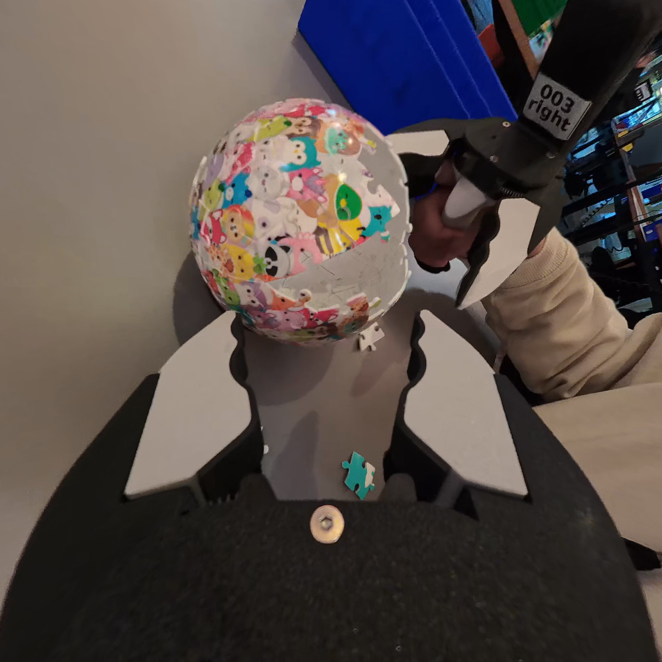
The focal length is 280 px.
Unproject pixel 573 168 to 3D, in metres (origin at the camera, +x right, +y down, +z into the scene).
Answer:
(3.610, -2.418, 4.140)

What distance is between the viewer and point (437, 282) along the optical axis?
0.38 m

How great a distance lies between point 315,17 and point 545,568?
46.1 cm

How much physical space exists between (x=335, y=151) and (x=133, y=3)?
0.25 metres

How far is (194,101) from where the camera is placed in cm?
22.1

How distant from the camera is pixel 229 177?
10.9 cm

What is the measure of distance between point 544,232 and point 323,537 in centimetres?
21.3

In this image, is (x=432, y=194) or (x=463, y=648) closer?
(x=463, y=648)

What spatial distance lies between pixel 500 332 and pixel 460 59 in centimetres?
40.2

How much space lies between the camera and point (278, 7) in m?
0.31

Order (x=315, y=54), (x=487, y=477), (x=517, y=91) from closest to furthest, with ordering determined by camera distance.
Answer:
(x=487, y=477) → (x=315, y=54) → (x=517, y=91)

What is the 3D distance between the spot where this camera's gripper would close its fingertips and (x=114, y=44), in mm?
247

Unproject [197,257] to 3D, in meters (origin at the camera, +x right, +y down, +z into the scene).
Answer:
(-0.064, -0.036, 0.133)

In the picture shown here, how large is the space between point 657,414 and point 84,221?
51.0 cm

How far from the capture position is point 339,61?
0.32 metres

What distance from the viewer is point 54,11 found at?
0.579 ft

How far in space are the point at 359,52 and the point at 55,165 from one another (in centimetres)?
31.7

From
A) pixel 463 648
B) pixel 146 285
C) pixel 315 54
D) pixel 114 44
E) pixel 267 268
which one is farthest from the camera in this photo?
pixel 315 54

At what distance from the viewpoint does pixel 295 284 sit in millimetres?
113

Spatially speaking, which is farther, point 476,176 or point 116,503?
point 476,176

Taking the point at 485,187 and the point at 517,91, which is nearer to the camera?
the point at 485,187

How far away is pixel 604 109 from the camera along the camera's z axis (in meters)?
2.23

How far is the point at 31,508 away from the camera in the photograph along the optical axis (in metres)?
0.13

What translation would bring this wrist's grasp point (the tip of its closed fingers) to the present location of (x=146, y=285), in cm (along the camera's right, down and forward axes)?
(-11.4, -1.9, 3.0)

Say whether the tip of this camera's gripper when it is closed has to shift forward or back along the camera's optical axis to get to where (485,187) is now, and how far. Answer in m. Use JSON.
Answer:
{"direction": "forward", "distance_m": 0.060}

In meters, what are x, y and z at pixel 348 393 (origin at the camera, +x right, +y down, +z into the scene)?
(0.015, 0.056, 0.247)

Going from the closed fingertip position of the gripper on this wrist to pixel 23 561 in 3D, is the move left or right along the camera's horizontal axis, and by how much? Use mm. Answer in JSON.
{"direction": "left", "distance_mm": 51}
